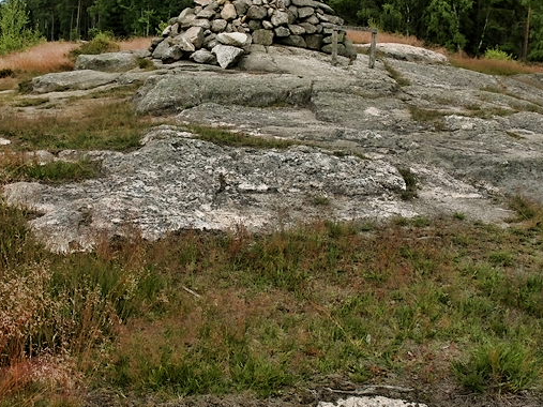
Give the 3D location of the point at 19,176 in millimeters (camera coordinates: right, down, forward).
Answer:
(-3027, -322, 7734)

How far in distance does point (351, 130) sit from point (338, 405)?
7.70m

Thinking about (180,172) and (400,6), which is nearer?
(180,172)

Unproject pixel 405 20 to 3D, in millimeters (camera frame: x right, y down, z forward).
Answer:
(10102, -13938, 51142)

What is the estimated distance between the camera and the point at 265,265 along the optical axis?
20.7 ft

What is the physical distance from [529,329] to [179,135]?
18.8 ft

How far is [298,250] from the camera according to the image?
6.67 metres

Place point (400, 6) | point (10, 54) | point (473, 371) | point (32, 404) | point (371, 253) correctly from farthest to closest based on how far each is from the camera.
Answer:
1. point (400, 6)
2. point (10, 54)
3. point (371, 253)
4. point (473, 371)
5. point (32, 404)

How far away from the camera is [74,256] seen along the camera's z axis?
18.7 ft

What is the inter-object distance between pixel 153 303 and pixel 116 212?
6.05 feet

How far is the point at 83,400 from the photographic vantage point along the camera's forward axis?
404 cm

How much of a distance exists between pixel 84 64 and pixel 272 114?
9.63 m

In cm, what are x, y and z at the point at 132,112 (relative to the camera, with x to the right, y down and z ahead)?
(-272, -177, 1270)

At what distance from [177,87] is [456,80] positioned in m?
8.93

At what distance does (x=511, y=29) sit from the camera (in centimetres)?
5318

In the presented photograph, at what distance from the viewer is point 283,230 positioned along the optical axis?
7015 millimetres

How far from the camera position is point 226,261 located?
6.40 meters

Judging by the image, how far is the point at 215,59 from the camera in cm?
1814

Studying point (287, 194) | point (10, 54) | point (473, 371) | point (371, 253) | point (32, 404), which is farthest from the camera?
point (10, 54)

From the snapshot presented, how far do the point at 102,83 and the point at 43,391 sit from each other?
13969 millimetres

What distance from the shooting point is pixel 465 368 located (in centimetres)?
488

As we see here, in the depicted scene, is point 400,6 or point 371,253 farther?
point 400,6

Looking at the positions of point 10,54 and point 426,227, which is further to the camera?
point 10,54
